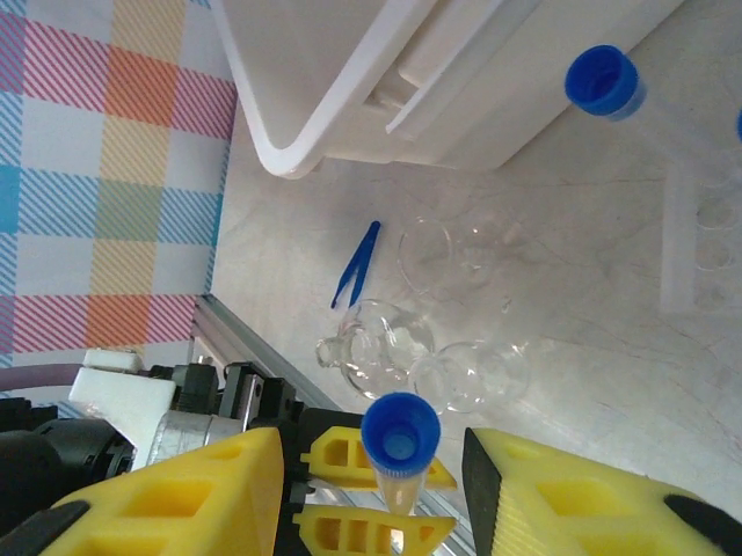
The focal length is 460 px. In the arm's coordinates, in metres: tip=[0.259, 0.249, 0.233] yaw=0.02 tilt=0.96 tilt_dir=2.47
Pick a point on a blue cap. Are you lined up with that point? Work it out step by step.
Blue cap: at (400, 425)
Going straight down, the gripper lands at: (681, 367)
Error right in the picture ≈ 0.008 m (measured in the arm's xy plane; from this camera angle, the point appears left of the landing spot)
Error up in the picture ≈ 0.007 m (measured in the arm's xy plane; from this camera angle, the point appears below the landing spot)
Picture right, in the arm's axes = (cos(yaw), sin(yaw)) = (cos(0.02), sin(0.02)) = (1.000, 0.020)
Picture up, in the arm's axes = (-sin(yaw), cos(yaw)) = (-0.020, 1.000)
Move = error right × picture right + error up × picture up = 0.008 × (1.000, 0.020) + 0.007 × (-0.020, 1.000) = (0.008, 0.007) m
Goal = tip + move = (0.259, 0.249) + (0.008, 0.007) = (0.267, 0.256) m
Length of the move = √(0.008² + 0.007²) = 0.011 m
Lined up (within 0.02 m)? 0.011 < 0.02, so yes
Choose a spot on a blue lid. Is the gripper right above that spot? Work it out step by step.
Blue lid: at (601, 83)
Going straight down, the gripper lands at: (681, 367)
Error right in the picture ≈ 0.028 m (measured in the arm's xy plane; from this camera angle, the point appears left of the landing spot)
Error up in the picture ≈ 0.087 m
Picture right, in the arm's axes = (cos(yaw), sin(yaw)) = (cos(0.02), sin(0.02)) = (1.000, 0.020)
Picture up, in the arm's axes = (-sin(yaw), cos(yaw)) = (-0.020, 1.000)
Move = error right × picture right + error up × picture up = 0.028 × (1.000, 0.020) + 0.087 × (-0.020, 1.000) = (0.026, 0.088) m
Goal = tip + move = (0.259, 0.249) + (0.026, 0.088) = (0.285, 0.337) m
Length of the move = √(0.026² + 0.088²) = 0.092 m
Lined up (within 0.02 m)? 0.092 ≥ 0.02, so no
